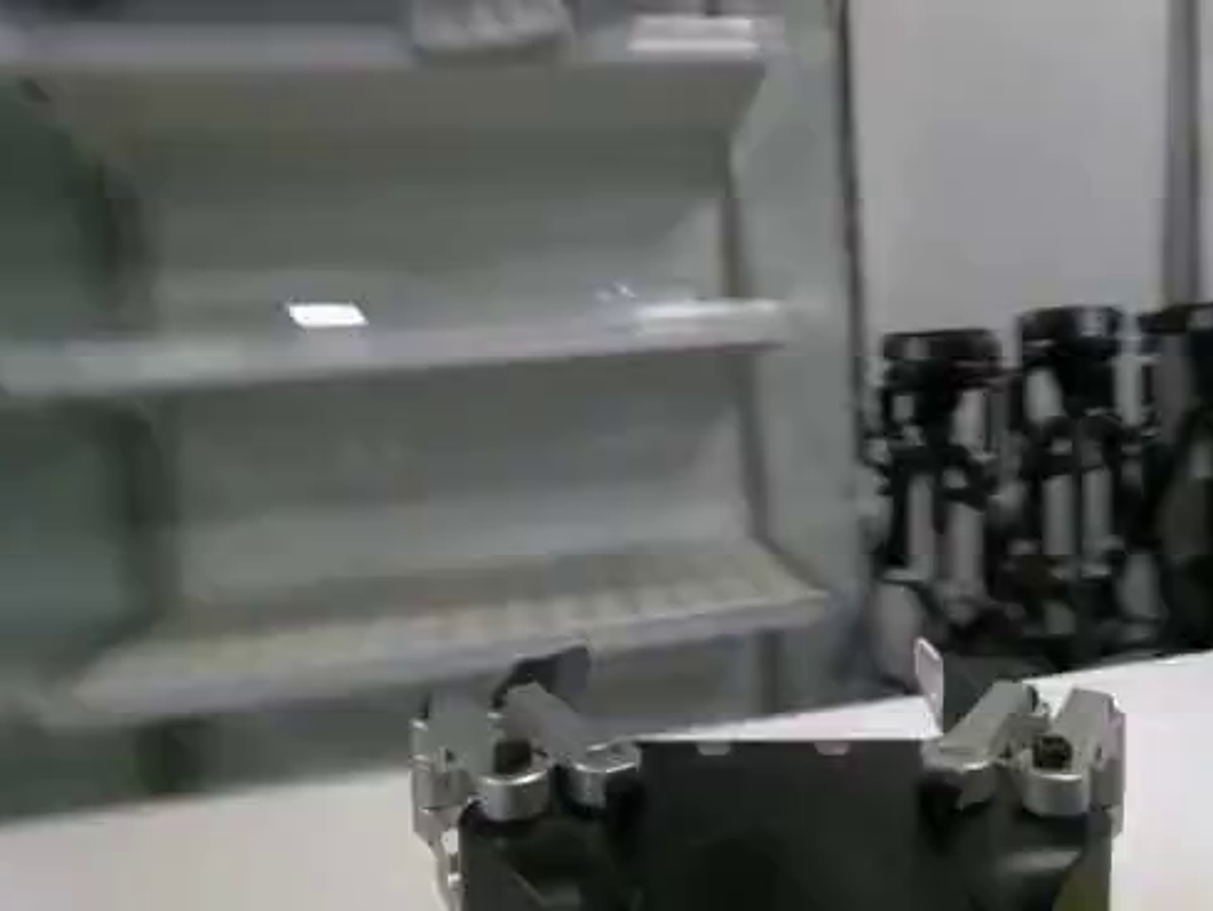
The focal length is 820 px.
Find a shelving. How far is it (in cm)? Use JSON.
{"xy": [434, 627], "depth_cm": 101.4}
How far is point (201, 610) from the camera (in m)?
1.16
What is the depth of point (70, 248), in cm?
107.0
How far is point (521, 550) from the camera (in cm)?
131.8
